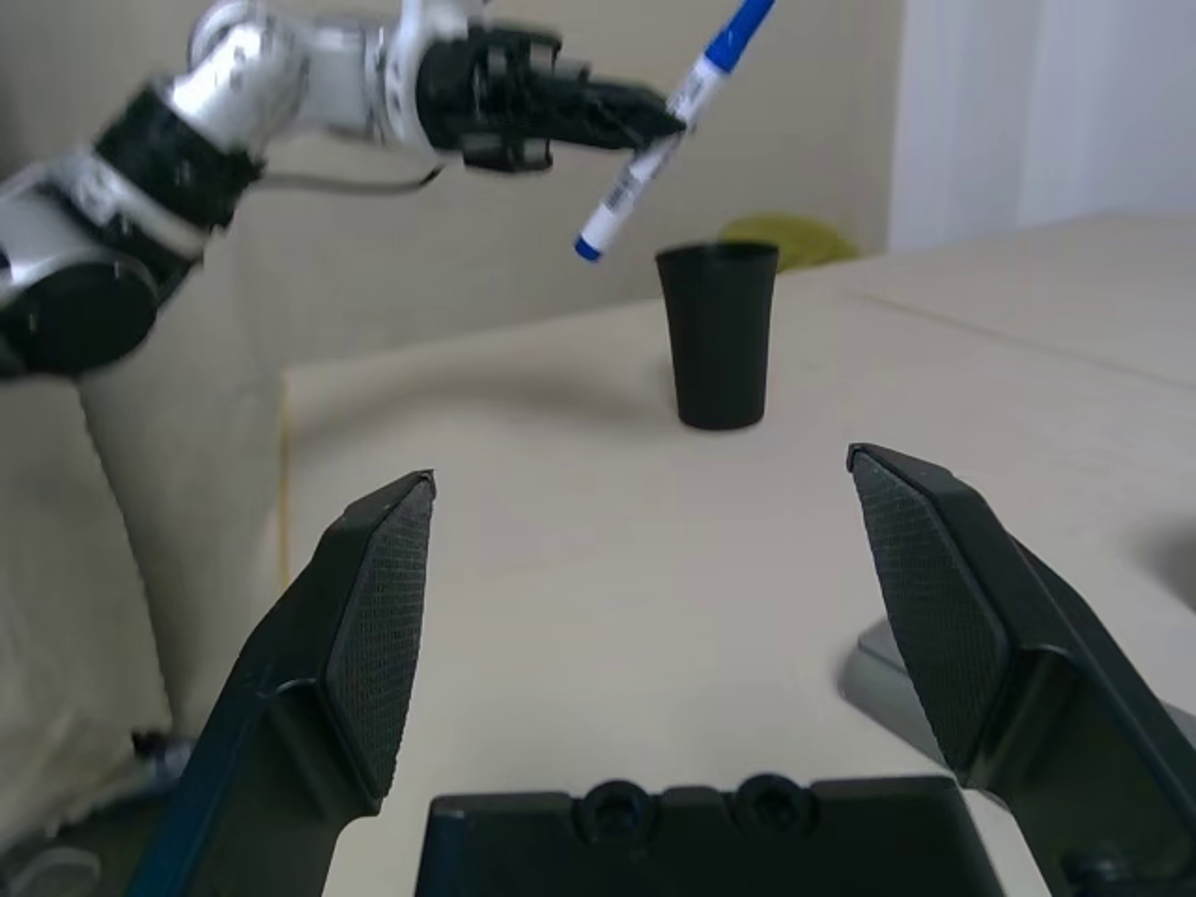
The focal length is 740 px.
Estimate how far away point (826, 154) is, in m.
1.23
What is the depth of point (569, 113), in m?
0.34
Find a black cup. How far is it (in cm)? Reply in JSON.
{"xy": [716, 284], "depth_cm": 47.7}
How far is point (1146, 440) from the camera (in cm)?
46.6
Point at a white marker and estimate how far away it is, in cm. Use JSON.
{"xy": [716, 64], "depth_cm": 34.0}
